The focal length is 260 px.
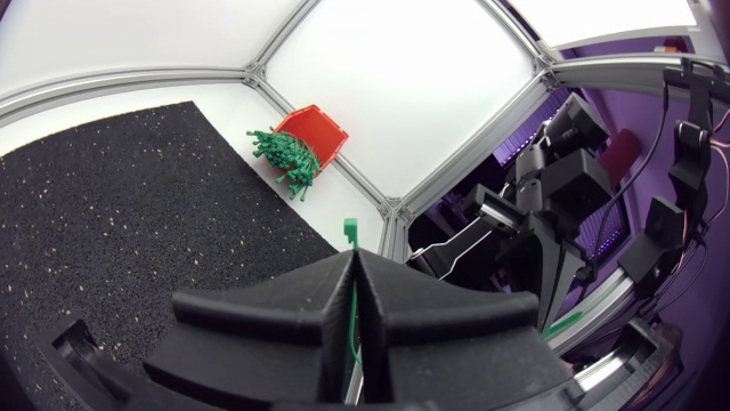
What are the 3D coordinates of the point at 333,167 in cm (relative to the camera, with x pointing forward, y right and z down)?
(84.5, -6.8, -6.2)

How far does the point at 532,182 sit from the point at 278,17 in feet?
2.746

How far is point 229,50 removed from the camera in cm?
63.7

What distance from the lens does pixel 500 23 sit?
2.016ft

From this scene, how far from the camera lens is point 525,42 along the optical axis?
0.599 meters

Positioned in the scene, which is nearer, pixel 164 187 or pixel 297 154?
pixel 164 187

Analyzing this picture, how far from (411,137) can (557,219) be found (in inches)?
26.78

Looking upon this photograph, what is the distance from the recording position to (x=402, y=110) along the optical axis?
786mm

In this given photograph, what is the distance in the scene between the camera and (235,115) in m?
0.613

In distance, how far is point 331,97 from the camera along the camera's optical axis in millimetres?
815

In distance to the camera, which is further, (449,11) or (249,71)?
(249,71)

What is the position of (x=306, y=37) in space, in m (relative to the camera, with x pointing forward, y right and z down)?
(0.755, -0.161, -0.499)

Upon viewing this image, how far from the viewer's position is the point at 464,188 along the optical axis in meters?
1.899

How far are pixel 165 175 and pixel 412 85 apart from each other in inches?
27.75

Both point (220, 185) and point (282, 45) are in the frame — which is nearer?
point (220, 185)

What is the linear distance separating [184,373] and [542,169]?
259 mm

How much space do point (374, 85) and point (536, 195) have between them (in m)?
0.686

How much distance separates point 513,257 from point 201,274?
1.143ft

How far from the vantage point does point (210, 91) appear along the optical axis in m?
0.598

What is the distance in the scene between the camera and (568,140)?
0.177 meters

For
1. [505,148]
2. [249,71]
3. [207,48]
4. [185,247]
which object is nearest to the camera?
[185,247]

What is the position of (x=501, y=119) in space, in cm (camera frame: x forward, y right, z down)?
(69.8, 46.0, -20.9)

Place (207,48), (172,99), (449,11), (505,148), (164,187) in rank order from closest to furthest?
1. (164,187)
2. (172,99)
3. (207,48)
4. (449,11)
5. (505,148)
